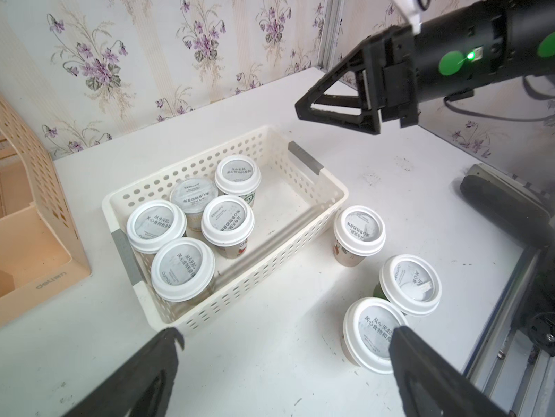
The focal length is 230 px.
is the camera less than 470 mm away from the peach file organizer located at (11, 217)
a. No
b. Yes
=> b
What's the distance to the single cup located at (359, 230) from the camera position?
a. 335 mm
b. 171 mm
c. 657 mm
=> a
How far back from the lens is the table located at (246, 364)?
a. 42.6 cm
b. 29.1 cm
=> b
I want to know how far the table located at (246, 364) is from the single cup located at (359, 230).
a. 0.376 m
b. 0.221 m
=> b
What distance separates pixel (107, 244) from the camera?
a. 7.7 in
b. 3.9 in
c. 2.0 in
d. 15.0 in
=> d
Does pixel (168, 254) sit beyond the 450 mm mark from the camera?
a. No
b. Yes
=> a
